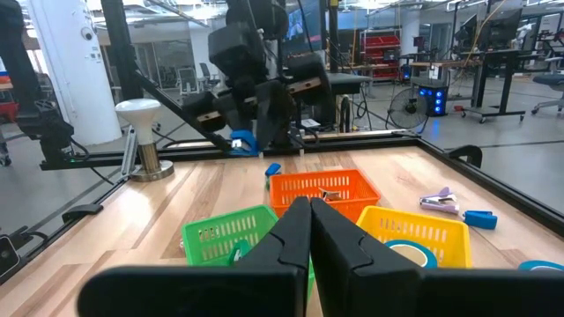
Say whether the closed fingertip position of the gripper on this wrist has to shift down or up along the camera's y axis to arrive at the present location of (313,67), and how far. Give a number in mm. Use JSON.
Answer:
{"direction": "up", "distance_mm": 122}

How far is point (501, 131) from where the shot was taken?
10.100 feet

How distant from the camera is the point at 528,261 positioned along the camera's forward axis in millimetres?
303

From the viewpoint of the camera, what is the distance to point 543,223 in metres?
0.40

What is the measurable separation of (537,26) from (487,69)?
720 mm

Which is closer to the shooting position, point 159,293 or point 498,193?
point 159,293

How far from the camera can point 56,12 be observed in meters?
2.91

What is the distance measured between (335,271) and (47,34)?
400.4 centimetres

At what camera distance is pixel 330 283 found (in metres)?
0.07

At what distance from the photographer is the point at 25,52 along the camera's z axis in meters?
0.63

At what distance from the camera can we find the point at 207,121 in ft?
1.26

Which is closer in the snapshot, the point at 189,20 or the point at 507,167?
the point at 507,167

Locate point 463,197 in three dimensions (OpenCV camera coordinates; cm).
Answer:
(30.8, 6.4, 48.5)

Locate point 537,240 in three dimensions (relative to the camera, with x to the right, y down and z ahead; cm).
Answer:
(33.1, 10.5, 36.8)

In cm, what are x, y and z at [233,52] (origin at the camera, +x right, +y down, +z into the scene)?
(-5.4, -11.8, 31.1)

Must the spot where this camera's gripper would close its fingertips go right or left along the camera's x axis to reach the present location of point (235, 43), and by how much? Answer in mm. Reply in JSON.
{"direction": "left", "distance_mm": 61}

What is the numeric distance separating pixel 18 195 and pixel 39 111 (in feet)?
8.04

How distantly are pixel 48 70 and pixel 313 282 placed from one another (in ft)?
12.66

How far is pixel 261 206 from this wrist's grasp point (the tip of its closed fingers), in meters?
0.28

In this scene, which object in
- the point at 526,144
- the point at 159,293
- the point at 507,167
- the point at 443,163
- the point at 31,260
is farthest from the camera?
the point at 526,144

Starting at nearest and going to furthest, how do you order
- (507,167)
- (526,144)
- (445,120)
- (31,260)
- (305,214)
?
(305,214) < (31,260) < (507,167) < (526,144) < (445,120)

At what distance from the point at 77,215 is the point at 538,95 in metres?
5.53

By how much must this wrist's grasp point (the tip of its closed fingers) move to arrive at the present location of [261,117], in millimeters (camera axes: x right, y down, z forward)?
(-34, -66, 209)

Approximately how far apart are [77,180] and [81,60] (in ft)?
4.56

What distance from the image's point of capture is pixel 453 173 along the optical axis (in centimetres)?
57.8

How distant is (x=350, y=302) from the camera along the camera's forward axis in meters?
0.06

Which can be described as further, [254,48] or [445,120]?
[445,120]
